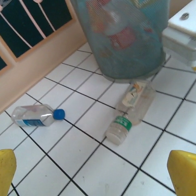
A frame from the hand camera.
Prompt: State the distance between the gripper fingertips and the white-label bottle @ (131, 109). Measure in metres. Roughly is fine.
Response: 0.27 metres

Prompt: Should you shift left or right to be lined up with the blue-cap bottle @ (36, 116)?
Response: Left

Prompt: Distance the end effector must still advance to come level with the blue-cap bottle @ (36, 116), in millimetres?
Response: 307 millimetres

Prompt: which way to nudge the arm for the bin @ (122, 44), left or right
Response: Right

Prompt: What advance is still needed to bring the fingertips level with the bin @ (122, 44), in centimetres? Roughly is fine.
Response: 35 centimetres

